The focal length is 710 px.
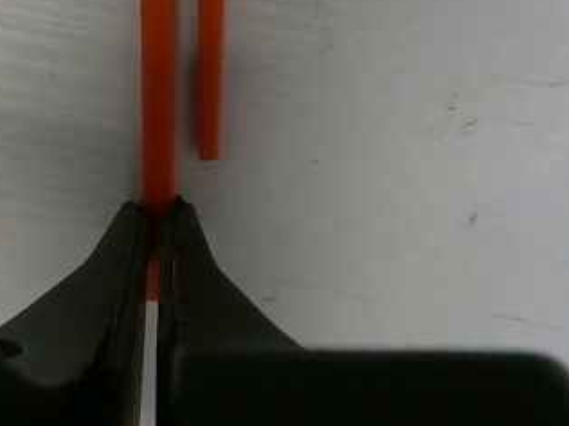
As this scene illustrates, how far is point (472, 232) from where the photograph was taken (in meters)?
0.160

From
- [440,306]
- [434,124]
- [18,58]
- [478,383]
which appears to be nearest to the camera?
[478,383]

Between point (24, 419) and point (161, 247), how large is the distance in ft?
0.236

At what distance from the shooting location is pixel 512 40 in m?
0.136

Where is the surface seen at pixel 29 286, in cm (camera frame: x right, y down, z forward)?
(-5.6, 1.7, 15.3)

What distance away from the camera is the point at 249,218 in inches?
5.92

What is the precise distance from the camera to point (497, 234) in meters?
0.161

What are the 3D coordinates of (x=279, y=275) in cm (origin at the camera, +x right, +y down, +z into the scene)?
(-0.1, 1.4, 16.0)

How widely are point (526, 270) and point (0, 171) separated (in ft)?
0.384

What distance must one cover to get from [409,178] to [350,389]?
4.69 inches

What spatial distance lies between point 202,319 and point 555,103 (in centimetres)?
9.3

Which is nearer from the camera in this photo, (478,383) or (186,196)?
(478,383)

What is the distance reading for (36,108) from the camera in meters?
0.130

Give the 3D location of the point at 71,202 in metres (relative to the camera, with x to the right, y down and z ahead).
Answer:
(-0.044, -0.002, 0.142)

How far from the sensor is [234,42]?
0.129 meters

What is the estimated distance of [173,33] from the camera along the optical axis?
0.125 metres

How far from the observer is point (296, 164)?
0.145 meters

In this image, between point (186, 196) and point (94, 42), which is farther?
point (186, 196)

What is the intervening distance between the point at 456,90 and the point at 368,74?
0.059 feet

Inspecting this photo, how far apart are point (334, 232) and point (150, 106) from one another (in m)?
0.049

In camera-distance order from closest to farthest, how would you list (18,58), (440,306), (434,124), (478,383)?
(478,383), (18,58), (434,124), (440,306)

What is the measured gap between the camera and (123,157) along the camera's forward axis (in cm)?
13.9

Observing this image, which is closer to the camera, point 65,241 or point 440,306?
point 65,241
